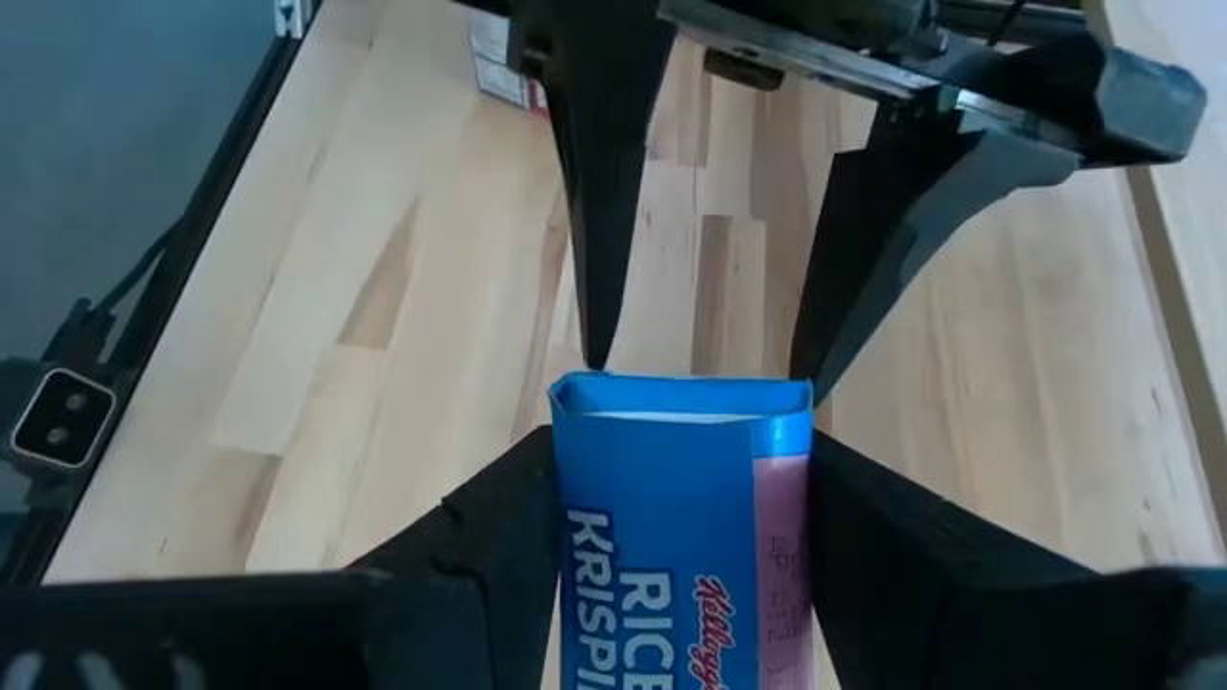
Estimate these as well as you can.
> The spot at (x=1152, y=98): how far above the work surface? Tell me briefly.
Measured up from the work surface, the spot at (x=1152, y=98) is at 25.9 cm.
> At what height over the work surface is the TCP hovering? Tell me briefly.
To bring its tips level with the work surface, the hand must descend 24.4 cm.
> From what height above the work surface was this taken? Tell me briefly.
The lens's height over the work surface is 35.0 cm.
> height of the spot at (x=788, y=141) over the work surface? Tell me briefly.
Measured up from the work surface, the spot at (x=788, y=141) is at 0.0 cm.
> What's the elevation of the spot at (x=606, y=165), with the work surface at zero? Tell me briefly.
Measured up from the work surface, the spot at (x=606, y=165) is at 24.7 cm.
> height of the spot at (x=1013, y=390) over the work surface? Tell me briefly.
The spot at (x=1013, y=390) is 0.0 cm above the work surface.
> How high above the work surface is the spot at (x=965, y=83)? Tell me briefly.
Measured up from the work surface, the spot at (x=965, y=83) is at 24.7 cm.
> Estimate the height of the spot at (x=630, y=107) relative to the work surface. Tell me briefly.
Measured up from the work surface, the spot at (x=630, y=107) is at 25.6 cm.
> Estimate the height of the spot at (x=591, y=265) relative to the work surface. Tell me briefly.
Measured up from the work surface, the spot at (x=591, y=265) is at 23.1 cm.
